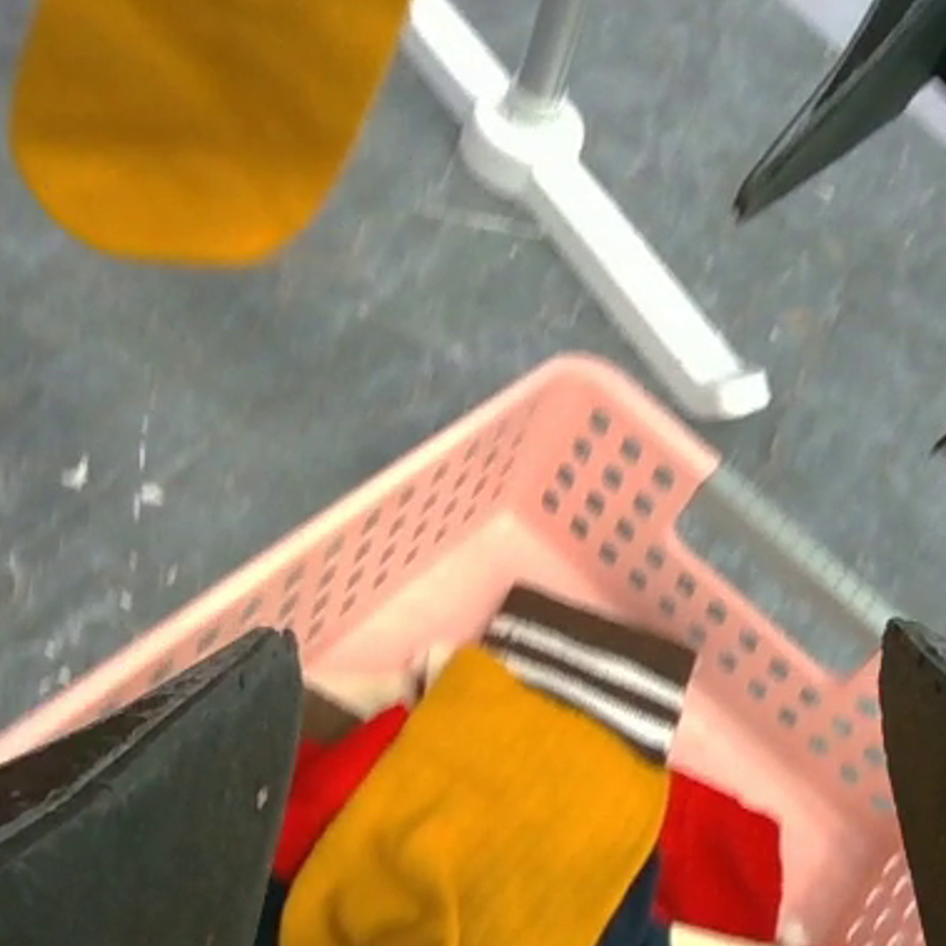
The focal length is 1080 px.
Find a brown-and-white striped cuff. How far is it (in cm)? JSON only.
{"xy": [602, 665], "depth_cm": 37.4}
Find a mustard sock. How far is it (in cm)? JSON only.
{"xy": [492, 834], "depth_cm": 30.4}
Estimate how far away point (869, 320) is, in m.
0.59
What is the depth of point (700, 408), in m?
0.49
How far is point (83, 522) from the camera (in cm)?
36.2
